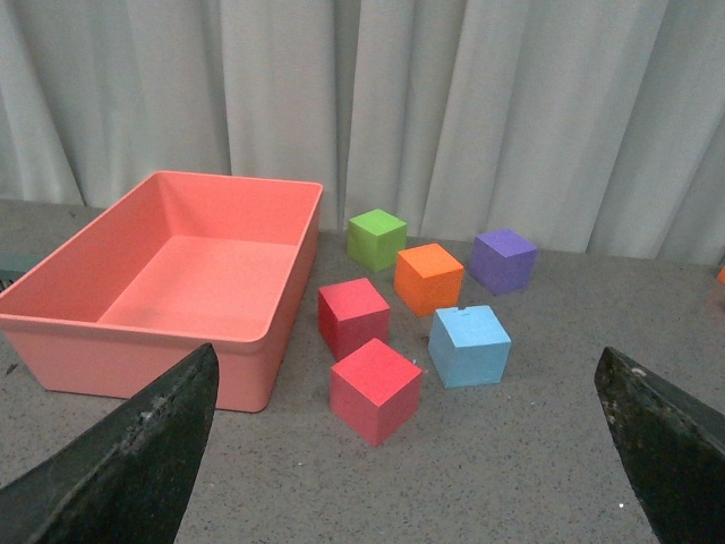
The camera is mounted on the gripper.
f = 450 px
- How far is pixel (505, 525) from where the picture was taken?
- Estimated at 34.9 cm.
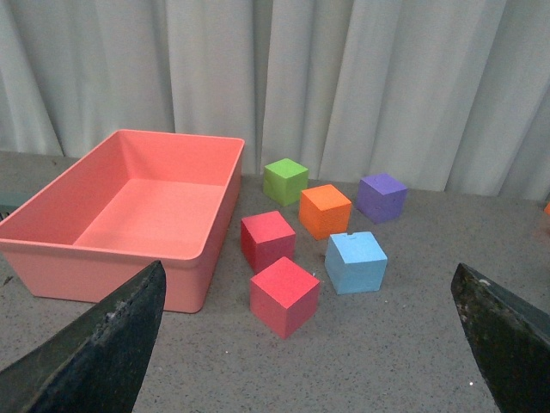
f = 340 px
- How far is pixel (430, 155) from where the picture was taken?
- Estimated at 67.6 cm.
